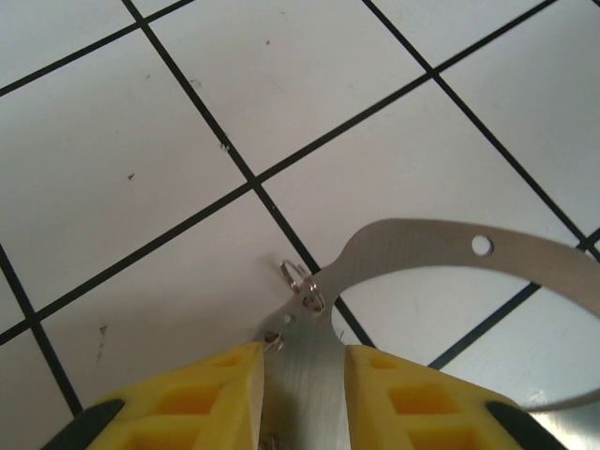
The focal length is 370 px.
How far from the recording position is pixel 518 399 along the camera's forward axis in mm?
136

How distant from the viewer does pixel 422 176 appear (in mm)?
159

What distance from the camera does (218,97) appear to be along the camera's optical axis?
167 mm

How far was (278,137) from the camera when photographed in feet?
0.533

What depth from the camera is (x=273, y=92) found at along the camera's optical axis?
0.169m

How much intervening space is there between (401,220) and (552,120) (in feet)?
0.291

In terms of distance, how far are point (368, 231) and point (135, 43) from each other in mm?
140

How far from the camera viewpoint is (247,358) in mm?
80

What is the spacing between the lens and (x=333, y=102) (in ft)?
0.551

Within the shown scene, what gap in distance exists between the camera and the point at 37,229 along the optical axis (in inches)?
5.85

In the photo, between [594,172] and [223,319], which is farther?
[594,172]

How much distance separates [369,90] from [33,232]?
0.156 m

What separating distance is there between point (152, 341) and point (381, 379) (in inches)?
3.86

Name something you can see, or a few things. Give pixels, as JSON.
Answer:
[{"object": "keyring", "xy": [421, 239]}]

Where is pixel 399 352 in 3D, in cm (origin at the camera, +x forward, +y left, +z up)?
(14.0, -3.8, -4.7)

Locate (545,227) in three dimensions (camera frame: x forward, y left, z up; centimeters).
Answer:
(15.4, -10.4, 0.0)
